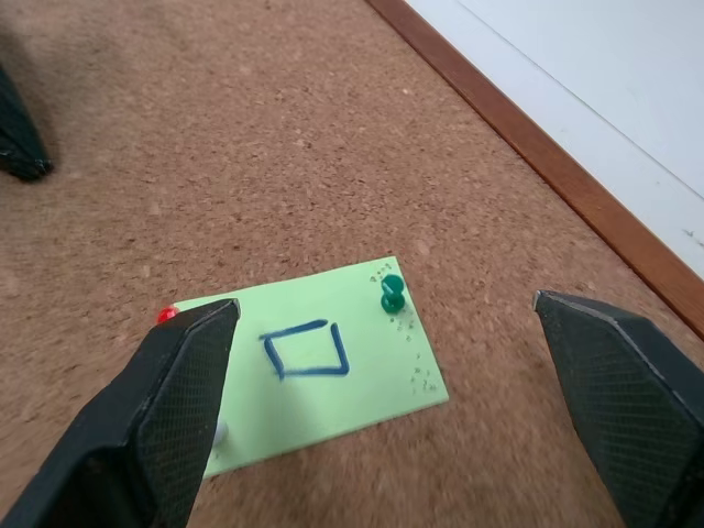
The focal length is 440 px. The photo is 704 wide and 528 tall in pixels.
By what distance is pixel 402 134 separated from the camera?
7.22 inches

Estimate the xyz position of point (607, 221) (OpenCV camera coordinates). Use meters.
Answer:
(0.103, -0.017, 0.168)

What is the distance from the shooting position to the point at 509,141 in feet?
0.611

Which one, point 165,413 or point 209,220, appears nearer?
point 165,413

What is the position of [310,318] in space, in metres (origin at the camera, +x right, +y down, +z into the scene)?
(-0.011, 0.017, 0.137)

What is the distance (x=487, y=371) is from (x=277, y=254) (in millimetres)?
78

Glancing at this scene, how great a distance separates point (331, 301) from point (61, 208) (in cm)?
10.2

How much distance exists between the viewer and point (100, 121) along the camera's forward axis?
175 mm

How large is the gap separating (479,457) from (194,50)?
208 millimetres

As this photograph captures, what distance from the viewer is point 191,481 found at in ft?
0.241

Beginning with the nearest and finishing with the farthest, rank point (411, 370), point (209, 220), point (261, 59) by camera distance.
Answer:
point (411, 370)
point (209, 220)
point (261, 59)

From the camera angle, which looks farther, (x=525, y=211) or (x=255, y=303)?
(x=525, y=211)

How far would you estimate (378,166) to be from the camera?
173 millimetres

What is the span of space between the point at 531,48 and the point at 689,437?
0.244 metres

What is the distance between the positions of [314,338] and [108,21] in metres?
0.196

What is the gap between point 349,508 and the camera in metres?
0.111

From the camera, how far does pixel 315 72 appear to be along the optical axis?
0.201 meters

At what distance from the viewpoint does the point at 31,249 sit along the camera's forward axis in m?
0.143

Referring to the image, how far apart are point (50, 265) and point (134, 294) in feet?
0.102

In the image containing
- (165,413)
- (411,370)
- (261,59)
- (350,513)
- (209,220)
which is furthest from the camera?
(261,59)

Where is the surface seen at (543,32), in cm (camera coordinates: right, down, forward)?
(11.8, -13.8, 25.3)

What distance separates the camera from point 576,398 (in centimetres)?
8.7

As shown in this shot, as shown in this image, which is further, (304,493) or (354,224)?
(354,224)
